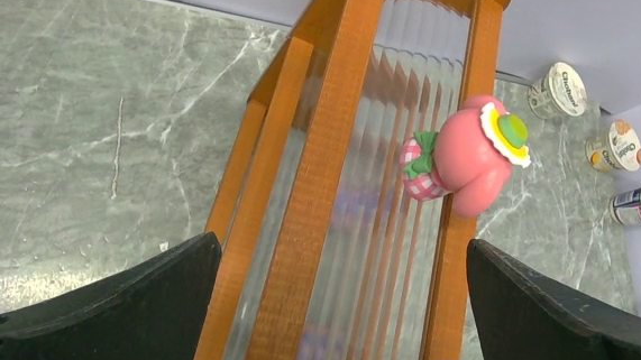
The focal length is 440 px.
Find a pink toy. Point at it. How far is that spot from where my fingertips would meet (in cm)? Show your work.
Where the fingertips would meet: pixel (340, 245), depth: about 14.9 cm
Pink toy: pixel (465, 159), depth: about 19.4 cm
Forward = object depth - fingertip depth = 19.4 - 14.9 = 4.5 cm
Right of the fingertips: about 5.3 cm
Down from the fingertips: about -3.2 cm
Total distance = sqrt(forward^2 + right^2 + down^2) = sqrt(4.5^2 + 5.3^2 + (-3.2)^2) = 7.7 cm
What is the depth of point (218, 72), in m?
0.499
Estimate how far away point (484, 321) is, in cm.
12.6
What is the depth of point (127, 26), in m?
0.462
